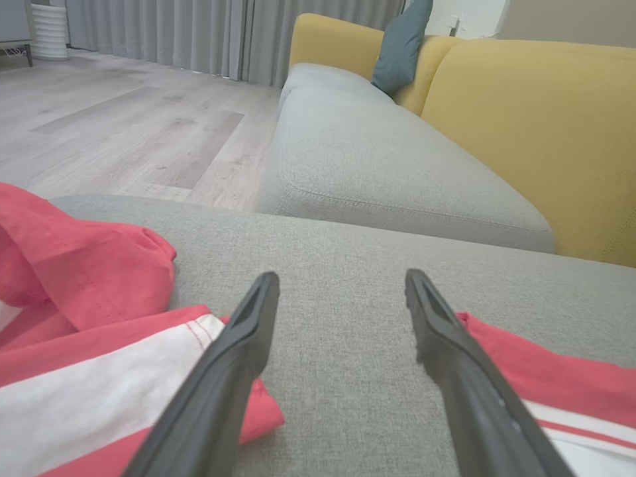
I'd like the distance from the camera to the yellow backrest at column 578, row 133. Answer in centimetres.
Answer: The depth is 61.5 centimetres.
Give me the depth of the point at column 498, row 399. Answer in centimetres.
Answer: The depth is 5.9 centimetres.
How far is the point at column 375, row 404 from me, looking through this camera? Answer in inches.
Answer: It's 6.6 inches away.
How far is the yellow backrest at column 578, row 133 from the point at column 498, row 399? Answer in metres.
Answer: Somewhere around 0.783 metres.
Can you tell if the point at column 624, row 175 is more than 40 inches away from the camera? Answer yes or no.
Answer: no
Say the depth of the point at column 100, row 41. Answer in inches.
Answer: Depth: 123.7 inches.
